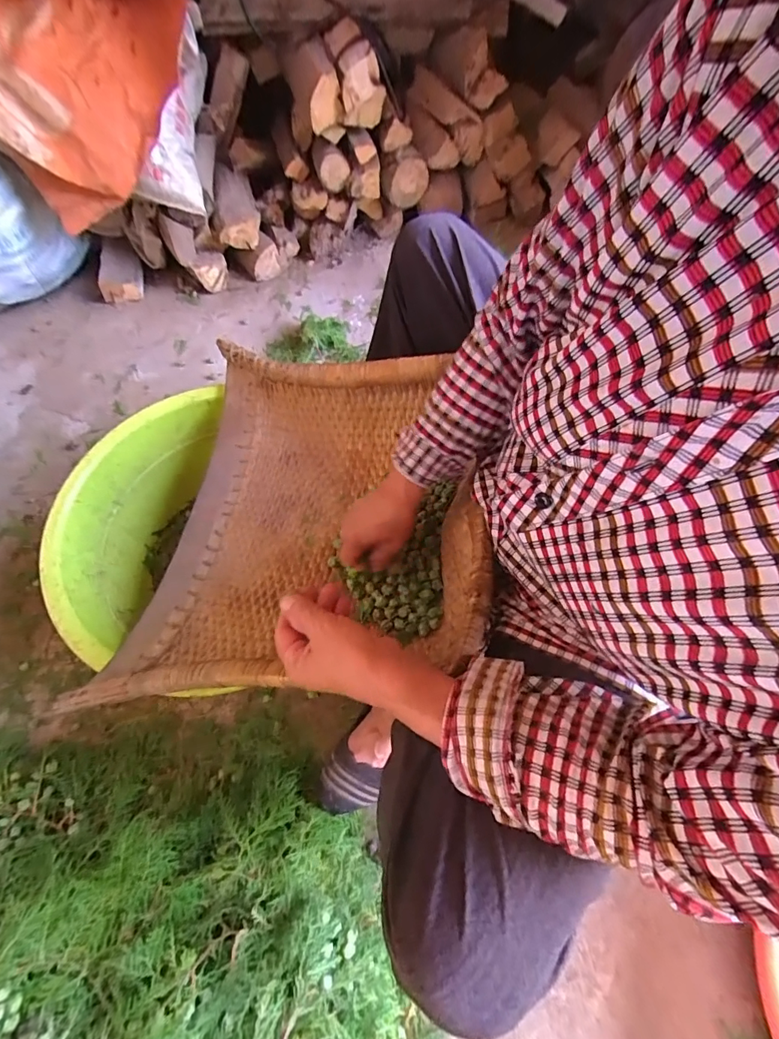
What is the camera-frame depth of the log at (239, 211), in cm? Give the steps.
Edge pixels: (239, 173), (234, 249)
Real size across the view ≈ 17.6 cm
Apparent size = √((239 − 234)² + (249 − 173)²) = 76 px
Focal length ≈ 440 px
Depth = focal length × real size ÷ apparent size = 440 × 17.6 ÷ 76 = 101.9 cm
